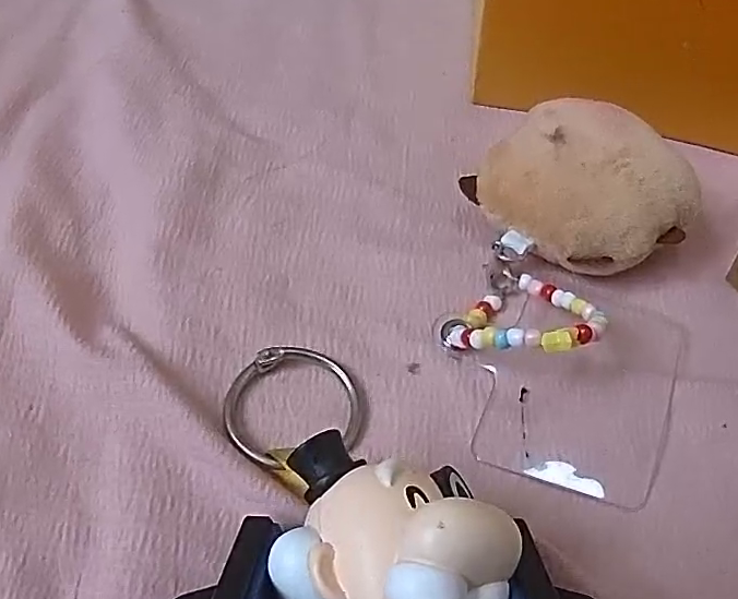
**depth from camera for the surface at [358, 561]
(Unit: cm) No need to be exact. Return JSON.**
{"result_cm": 9}

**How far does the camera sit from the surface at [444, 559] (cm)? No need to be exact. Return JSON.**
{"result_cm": 9}

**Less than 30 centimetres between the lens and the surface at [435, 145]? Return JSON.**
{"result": true}

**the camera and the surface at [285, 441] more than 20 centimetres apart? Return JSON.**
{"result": false}

